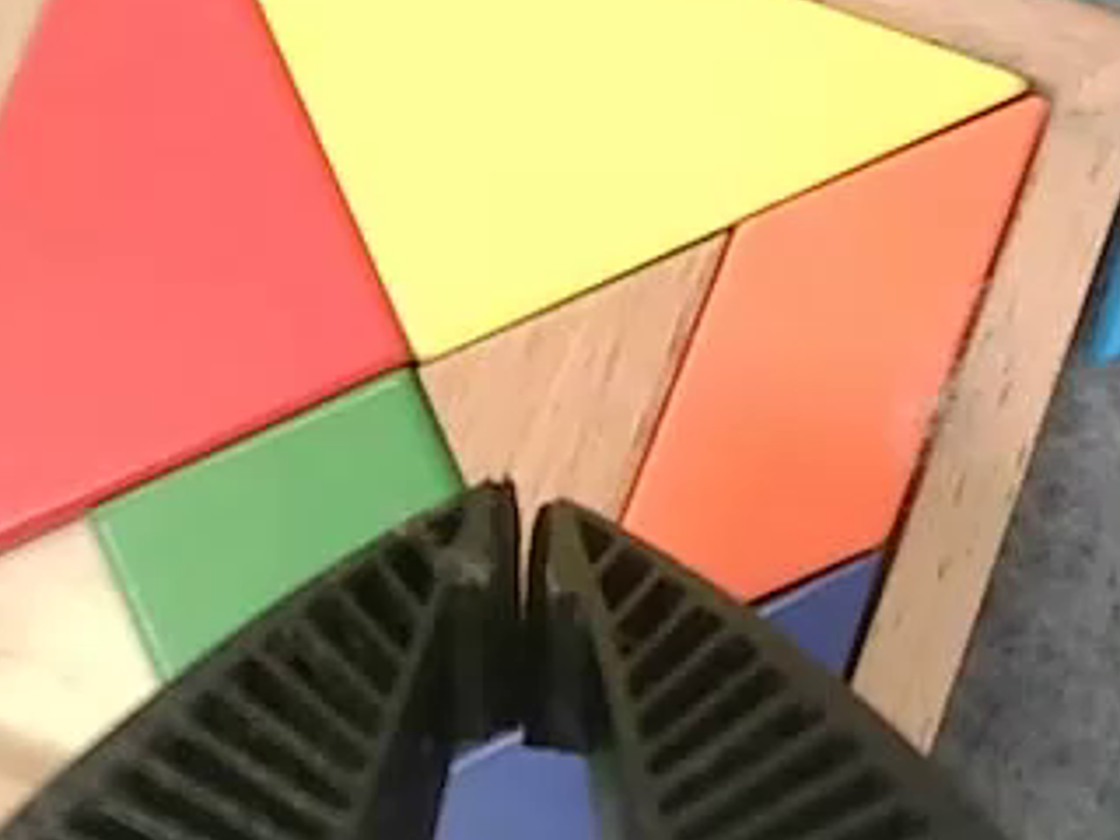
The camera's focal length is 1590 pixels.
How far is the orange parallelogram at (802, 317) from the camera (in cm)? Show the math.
Physical size ≈ 2.6 cm
Edge pixels: (711, 283), (951, 372)
Size in pixels = √((951 - 711)² + (372 - 283)²) = 256 px
Distance = focal length · physical size / size in pixels = 1590 · 2.6 / 256 = 16.1 cm
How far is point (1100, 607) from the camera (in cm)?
16.9
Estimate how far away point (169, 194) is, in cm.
16.6
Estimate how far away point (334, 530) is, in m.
0.162
